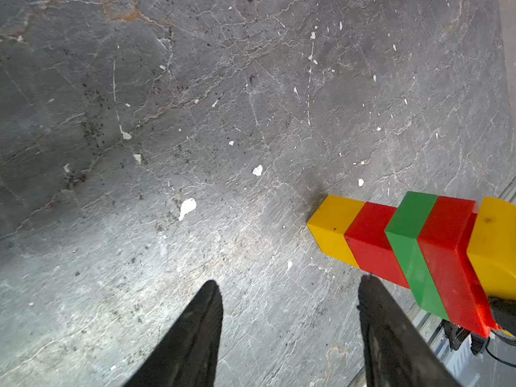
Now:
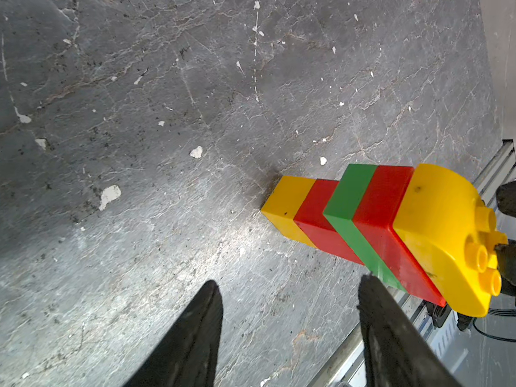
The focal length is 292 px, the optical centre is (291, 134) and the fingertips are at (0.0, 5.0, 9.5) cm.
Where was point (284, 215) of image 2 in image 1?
[334, 231]
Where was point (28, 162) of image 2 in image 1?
[127, 175]
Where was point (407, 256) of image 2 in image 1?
[466, 279]
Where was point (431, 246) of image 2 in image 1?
[502, 272]
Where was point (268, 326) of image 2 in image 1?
[308, 337]
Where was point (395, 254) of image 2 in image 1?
[452, 276]
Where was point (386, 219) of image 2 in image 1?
[454, 244]
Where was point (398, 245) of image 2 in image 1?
[460, 268]
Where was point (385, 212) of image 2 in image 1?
[451, 237]
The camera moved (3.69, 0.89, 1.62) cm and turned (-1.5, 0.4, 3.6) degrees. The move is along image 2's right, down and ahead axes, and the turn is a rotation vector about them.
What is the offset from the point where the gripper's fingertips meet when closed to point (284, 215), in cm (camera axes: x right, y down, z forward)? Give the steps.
In image 1: (334, 231)
Lens distortion: small
Without the rotation = (334, 231) rotated by (1.5, -0.4, -3.6) degrees = (337, 220)
Parallax in x = 337 - 284 = 53 px
Pixels from centre = 337 - 291 = 46 px
Depth = (focal length · move right - pixels from centre · move ahead) / parallax = (292 · 3.69 - 46 · 1.62) / 53 = (1077.48 - 74.52) / 53 = 1002.96 / 53 = 18.9 cm
Right of the camera ≈ -0.4 cm
Down from the camera ≈ 4.9 cm
From the fingertips = (right, down, depth) - fingertips = (-0.4, 4.9, 18.9) - (0.0, 5.0, 9.5) = (-0.4, -0.1, 9.4) cm
Between the fingers? no
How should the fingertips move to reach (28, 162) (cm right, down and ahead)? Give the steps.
In image 1: (127, 175)
Lens distortion: small
Without the rotation = (127, 175) rotated by (1.5, -0.4, -3.6) degrees = (128, 178)
Parallax in x = 128 - 28 = 100 px
Pixels from centre = 128 - 291 = -163 px
Depth = (focal length · move right - pixels from centre · move ahead) / parallax = (292 · 3.69 - (-163) · 1.62) / 100 = (1077.48 - (-264.06)) / 100 = 1341.54 / 100 = 13.4 cm
Right of the camera = (x - centre x) · depth / focal length = (28 - 291) · 13.4 / 292 = -12.1 cm
Down from the camera = (y - centre y) · depth / focal length = (162 - 134) · 13.4 / 292 = 1.3 cm
From the fingertips = (right, down, depth) - fingertips = (-12.1, 1.3, 13.4) - (0.0, 5.0, 9.5) = (-12.1, -3.7, 3.9) cm
Between the fingers? no
